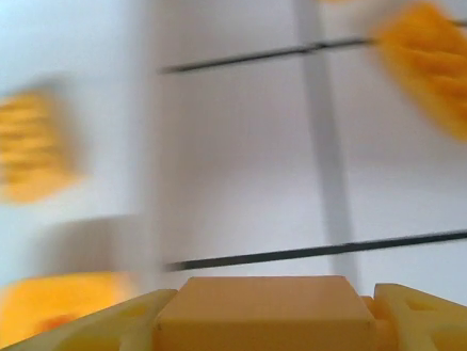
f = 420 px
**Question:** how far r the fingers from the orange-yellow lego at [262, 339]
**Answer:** Roughly 22 millimeters

